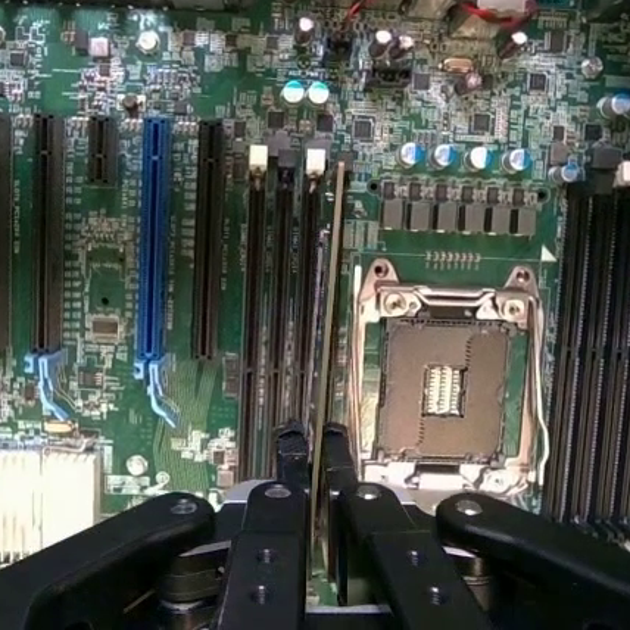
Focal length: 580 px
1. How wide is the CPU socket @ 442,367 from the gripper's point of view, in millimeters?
About 75 mm
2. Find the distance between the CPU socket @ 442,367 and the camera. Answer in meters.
About 0.230 m
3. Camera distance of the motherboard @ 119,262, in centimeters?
About 22.6 cm
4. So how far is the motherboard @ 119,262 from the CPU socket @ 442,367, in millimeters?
About 133 mm
